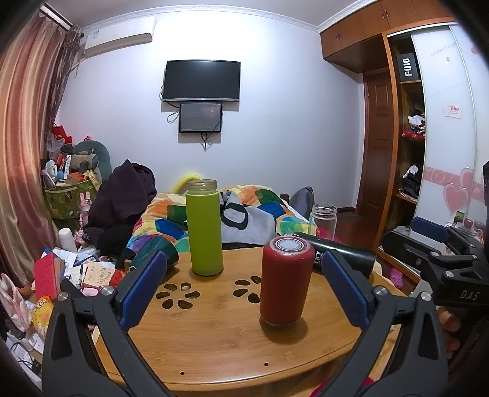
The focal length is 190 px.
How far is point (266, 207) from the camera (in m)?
0.99
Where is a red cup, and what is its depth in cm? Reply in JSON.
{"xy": [286, 281], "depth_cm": 18.4}
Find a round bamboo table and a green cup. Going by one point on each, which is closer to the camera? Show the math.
Round bamboo table: pixel (214, 342), depth ≈ 18.9 cm
Green cup: pixel (204, 227), depth ≈ 32.1 cm
Compare the depths: 18.9 < 32.1
Closer: round bamboo table
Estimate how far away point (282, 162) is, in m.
2.00
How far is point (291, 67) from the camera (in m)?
1.71
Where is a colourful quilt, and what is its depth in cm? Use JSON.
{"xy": [267, 195], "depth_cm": 108.3}
